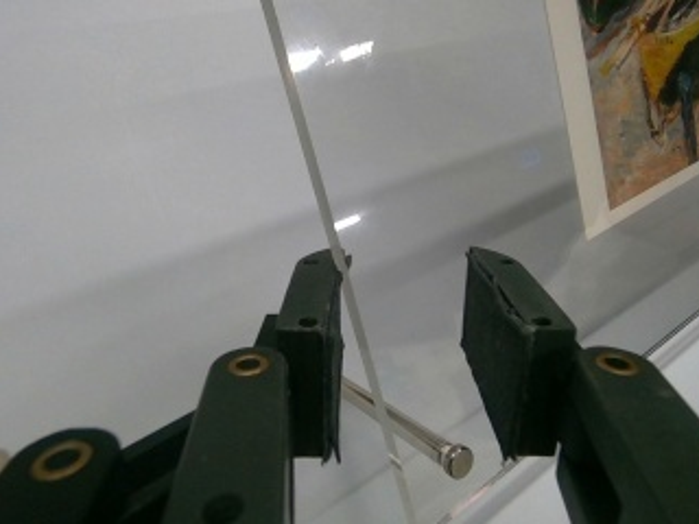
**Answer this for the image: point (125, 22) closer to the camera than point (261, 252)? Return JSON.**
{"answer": false}

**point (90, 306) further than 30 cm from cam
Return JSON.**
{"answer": false}

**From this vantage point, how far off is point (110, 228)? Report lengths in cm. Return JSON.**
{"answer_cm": 19.5}

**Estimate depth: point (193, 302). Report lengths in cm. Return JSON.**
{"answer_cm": 17.9}

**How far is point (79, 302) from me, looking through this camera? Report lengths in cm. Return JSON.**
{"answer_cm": 17.1}

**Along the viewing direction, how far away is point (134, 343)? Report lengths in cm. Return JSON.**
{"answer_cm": 16.5}

